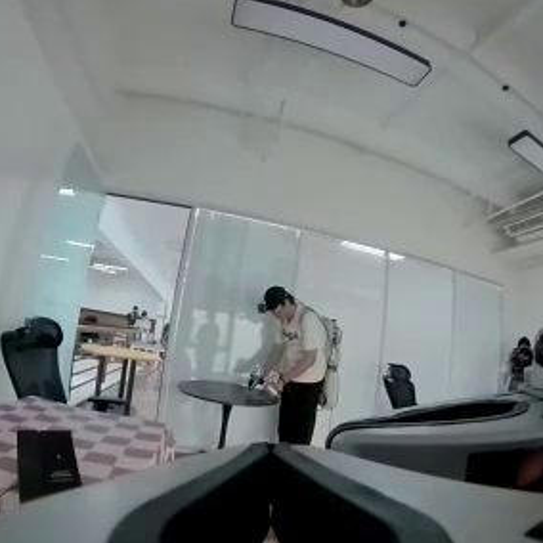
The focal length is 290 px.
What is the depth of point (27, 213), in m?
1.48
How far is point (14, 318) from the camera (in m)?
1.53
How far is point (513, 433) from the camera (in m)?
0.08
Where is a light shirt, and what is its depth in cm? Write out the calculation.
Position in the image: (303, 335)
Opposite edges: (278, 343), (325, 343)
Size in pixels = 325 - 278 = 47 px
Physical size ≈ 37.4 cm
Depth = focal length · physical size / size in pixels = 290 · 37.4 / 47 = 230.8 cm
